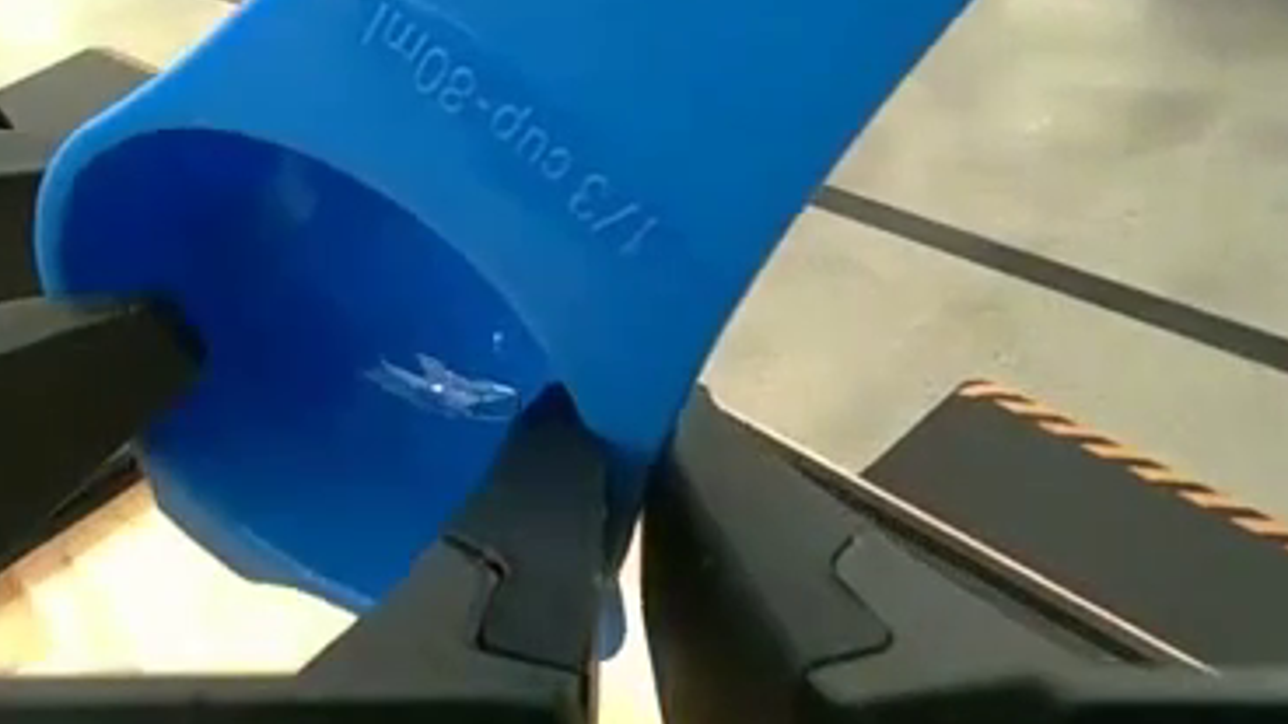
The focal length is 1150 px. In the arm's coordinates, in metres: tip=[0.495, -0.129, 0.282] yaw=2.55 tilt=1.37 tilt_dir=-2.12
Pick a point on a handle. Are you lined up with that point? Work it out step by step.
Handle: at (803, 15)
Going straight down, the gripper lands at: (623, 446)
Gap right in the image: about 0.021 m
Gap up in the image: about 0.005 m
Image right, in the arm's axes = (cos(yaw), sin(yaw)) = (cos(2.55), sin(2.55)) = (-0.830, 0.558)
Image up, in the arm's axes = (-sin(yaw), cos(yaw)) = (-0.558, -0.830)
Move = gap right * image right + gap up * image up = 0.021 * (-0.830, 0.558) + 0.005 * (-0.558, -0.830) = (-0.020, 0.008) m
New position = tip + move = (0.495, -0.129) + (-0.020, 0.008) = (0.475, -0.121) m
Length of the move = sqrt((-0.020)^2 + 0.008^2) = 0.022 m
Lined up (within 0.02 m)? 0.022 >= 0.02, so no
